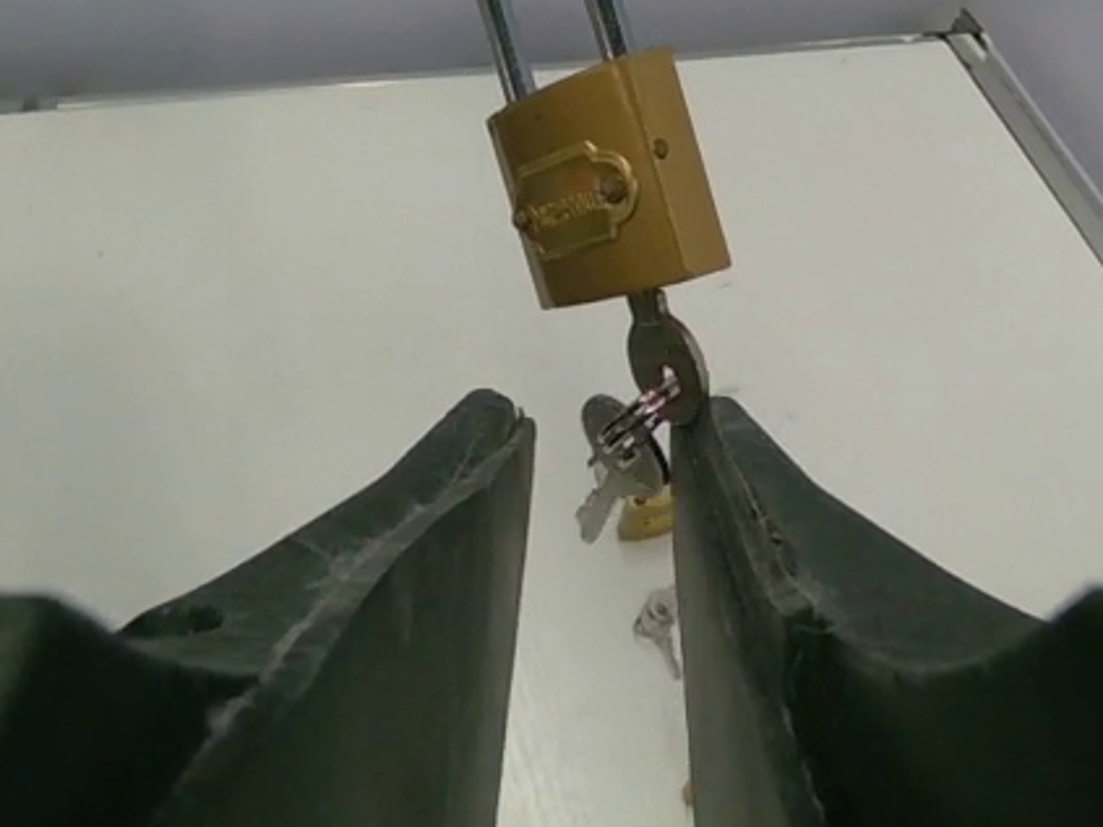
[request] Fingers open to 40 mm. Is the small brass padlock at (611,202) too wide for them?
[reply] No.
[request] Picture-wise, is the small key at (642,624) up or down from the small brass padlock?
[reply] Down.
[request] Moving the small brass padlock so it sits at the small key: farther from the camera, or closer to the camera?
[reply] Farther.
